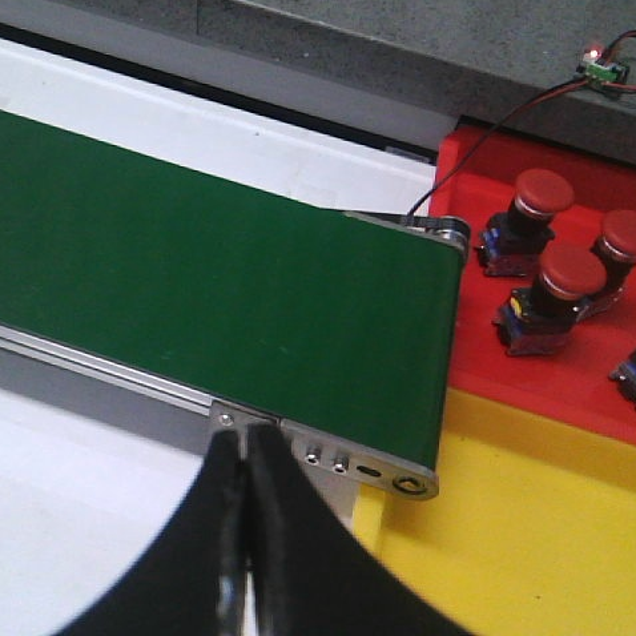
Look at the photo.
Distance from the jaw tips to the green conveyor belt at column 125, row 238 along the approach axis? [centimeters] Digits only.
26.2

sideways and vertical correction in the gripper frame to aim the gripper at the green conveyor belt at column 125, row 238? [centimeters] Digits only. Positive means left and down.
[+7.0, +2.6]

